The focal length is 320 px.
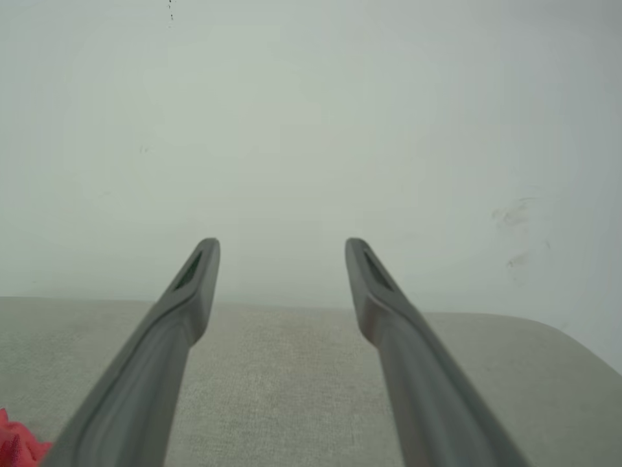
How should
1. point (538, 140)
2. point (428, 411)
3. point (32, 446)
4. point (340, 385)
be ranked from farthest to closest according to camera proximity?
1. point (538, 140)
2. point (340, 385)
3. point (32, 446)
4. point (428, 411)

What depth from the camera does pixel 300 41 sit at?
563mm

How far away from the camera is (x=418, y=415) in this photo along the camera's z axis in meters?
0.064

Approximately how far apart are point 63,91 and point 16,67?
0.406ft

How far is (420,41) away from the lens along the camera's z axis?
0.556 meters

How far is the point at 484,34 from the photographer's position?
1.799 feet

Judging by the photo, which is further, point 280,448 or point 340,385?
point 340,385

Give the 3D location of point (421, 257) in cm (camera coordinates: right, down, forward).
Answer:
(22.3, 4.7, 67.3)

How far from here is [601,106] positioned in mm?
572

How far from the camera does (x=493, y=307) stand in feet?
2.287

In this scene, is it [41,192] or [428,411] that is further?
[41,192]

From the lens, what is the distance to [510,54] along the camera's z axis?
55.6 centimetres

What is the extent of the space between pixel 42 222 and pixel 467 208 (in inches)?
37.73

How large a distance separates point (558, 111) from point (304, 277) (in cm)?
55.4

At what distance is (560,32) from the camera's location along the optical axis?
1.776ft

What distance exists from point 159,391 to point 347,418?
0.936ft

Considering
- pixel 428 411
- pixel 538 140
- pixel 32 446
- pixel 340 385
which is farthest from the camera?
pixel 538 140

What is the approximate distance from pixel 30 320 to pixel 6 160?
47.4 cm

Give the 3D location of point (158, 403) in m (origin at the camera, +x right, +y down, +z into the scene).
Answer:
(-0.031, 0.034, 0.060)

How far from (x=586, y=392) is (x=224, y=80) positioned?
694 mm

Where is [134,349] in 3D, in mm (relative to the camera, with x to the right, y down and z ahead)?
(-38, 25, 64)

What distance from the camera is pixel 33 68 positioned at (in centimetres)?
59.5

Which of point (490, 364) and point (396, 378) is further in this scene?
point (490, 364)
